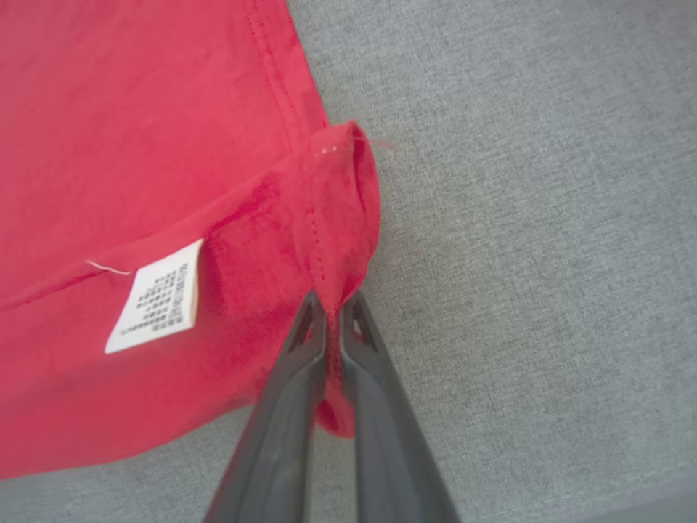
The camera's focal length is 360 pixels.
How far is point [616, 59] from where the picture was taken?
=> The depth is 5.4in.
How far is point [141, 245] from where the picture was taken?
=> The depth is 6.0in.
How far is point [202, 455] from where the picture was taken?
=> The depth is 5.1in.
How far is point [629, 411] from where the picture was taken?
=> The depth is 4.6in.
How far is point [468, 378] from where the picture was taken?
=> The depth is 4.9in.
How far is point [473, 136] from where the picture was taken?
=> The depth is 5.3in.
